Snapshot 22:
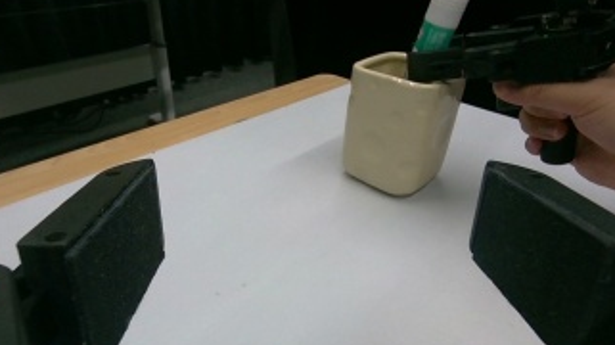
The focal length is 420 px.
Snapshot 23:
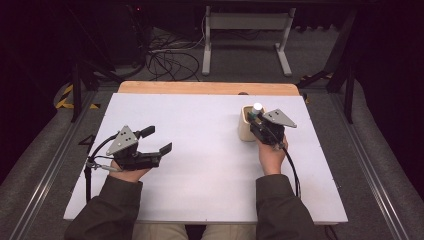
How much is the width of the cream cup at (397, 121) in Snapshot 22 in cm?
Roughly 9.3 centimeters.
